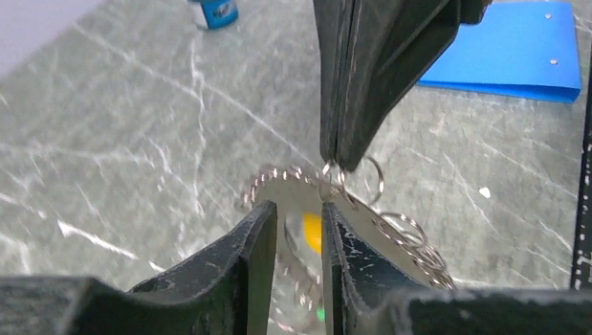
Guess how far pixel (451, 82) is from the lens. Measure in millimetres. 440
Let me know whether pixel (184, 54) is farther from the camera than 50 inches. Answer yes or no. No
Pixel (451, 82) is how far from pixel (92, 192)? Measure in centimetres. 39.2
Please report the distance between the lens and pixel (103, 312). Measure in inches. 1.4
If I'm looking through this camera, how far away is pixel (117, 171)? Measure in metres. 0.437
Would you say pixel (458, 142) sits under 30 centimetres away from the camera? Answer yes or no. No
